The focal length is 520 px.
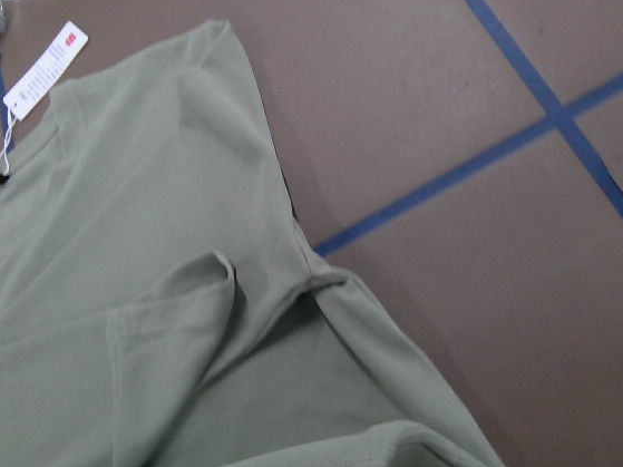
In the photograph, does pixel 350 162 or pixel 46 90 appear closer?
pixel 350 162

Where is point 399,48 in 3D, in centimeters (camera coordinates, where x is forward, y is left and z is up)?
(35.7, -6.1, 12.8)

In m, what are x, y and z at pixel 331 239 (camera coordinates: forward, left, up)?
(0.334, -0.013, -0.004)

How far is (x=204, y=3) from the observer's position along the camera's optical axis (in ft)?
1.441

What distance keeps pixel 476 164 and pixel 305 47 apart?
0.160 meters

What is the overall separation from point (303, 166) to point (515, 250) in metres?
0.149

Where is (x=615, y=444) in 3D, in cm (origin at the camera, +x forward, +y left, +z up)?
(24.8, -14.9, -10.3)

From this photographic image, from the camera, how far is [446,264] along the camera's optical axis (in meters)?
0.303

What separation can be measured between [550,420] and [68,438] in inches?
12.27

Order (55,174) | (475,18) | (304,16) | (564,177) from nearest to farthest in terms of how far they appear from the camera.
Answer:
(564,177) < (475,18) < (304,16) < (55,174)

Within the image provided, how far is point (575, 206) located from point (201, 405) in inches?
10.09

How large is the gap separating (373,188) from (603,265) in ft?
0.455

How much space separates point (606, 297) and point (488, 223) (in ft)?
0.238

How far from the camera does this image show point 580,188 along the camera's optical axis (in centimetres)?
28.8

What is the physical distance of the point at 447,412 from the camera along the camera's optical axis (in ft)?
0.887

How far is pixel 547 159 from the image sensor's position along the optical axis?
299 millimetres

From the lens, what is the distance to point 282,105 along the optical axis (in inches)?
14.91

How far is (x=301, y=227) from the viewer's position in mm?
344

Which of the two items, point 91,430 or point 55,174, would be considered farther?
point 55,174

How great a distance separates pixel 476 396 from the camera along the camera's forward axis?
0.277 meters

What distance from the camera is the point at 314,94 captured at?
372 mm

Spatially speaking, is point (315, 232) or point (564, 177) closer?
point (564, 177)

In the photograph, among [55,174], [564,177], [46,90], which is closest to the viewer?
[564,177]
